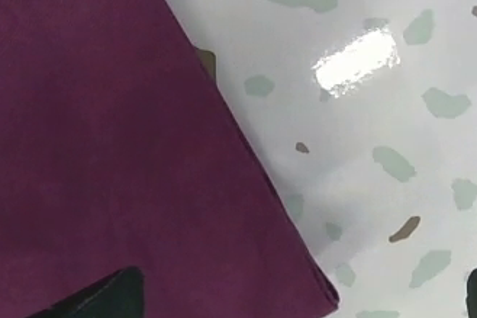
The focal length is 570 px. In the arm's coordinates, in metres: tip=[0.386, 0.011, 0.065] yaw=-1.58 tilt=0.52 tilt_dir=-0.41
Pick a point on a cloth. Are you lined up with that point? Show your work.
Cloth: pixel (39, 140)
Where the gripper would land: (273, 209)
Gap right in the image ≈ -0.070 m
Gap up in the image ≈ 0.029 m
Image right, in the arm's axes = (cos(yaw), sin(yaw)) = (cos(-1.58), sin(-1.58)) = (-0.009, -1.000)
Image up, in the arm's axes = (-sin(yaw), cos(yaw)) = (1.000, -0.009)
Move = gap right × image right + gap up × image up = -0.070 × (-0.009, -1.000) + 0.029 × (1.000, -0.009) = (0.030, 0.070) m
Goal = tip + move = (0.386, 0.011) + (0.030, 0.070) = (0.416, 0.081) m
Distance to move = √(0.030² + 0.070²) = 0.076 m
Lined up (within 0.02 m)? 0.076 ≥ 0.02, so no
